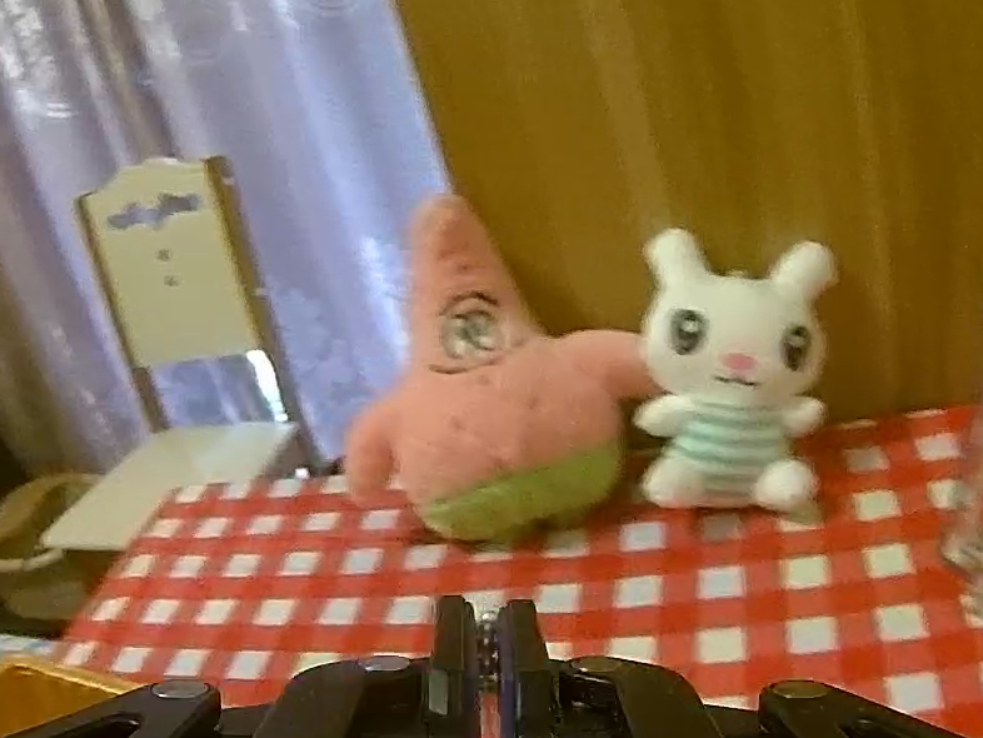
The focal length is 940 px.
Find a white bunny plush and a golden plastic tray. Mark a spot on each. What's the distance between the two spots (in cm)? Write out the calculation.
White bunny plush: at (730, 348), depth ≈ 59.7 cm
Golden plastic tray: at (21, 692), depth ≈ 52.6 cm
Gap in the image plane ≈ 50.6 cm
Depth gap = 59.7 − 52.6 = 7.1 cm
Distance = √(gap in the image plane² + depth gap²) = √(50.6² + 7.1²) = 51.1 cm
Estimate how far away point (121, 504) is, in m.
1.67
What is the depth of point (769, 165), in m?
0.61
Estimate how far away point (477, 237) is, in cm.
65.4
